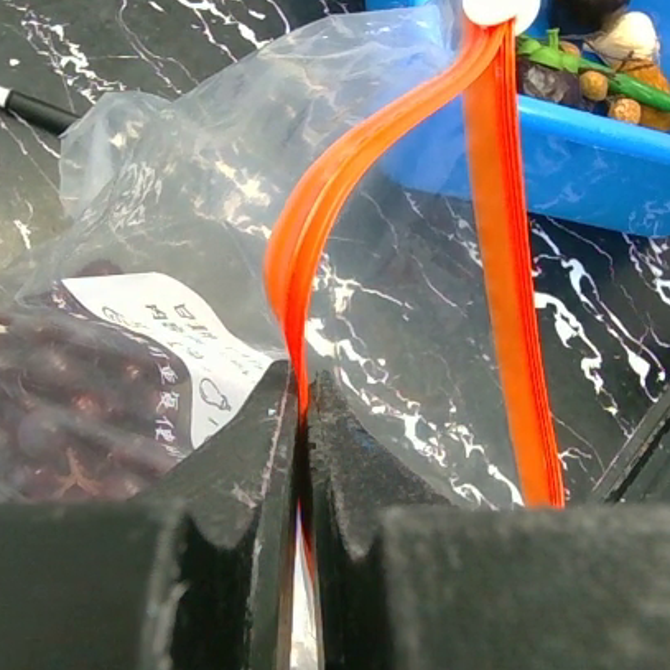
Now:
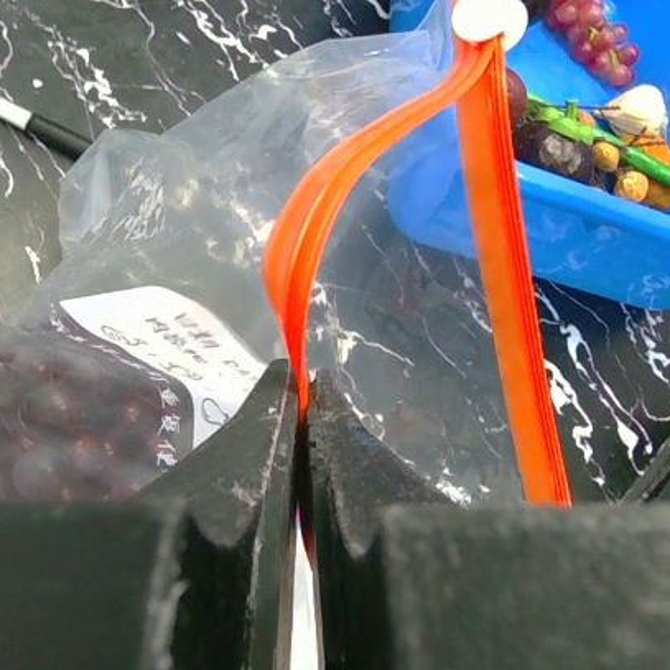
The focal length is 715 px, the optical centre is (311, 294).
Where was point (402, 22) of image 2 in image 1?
out of view
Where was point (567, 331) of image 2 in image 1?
[568, 265]
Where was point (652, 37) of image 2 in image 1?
out of view
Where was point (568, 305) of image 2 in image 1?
[568, 239]
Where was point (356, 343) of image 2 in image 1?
[353, 290]
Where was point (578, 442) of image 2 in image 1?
[588, 373]
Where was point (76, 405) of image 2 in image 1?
[77, 370]
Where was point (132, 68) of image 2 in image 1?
[107, 39]
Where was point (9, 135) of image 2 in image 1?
out of view
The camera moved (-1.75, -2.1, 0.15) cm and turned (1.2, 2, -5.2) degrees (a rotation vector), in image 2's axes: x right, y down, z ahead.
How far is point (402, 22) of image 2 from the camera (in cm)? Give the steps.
Same point in image 1: out of view, so can't triangulate
Depth by eye ≈ 51.2 cm
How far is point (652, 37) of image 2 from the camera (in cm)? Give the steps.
Same point in image 1: out of view, so can't triangulate
Depth by eye ≈ 63.3 cm
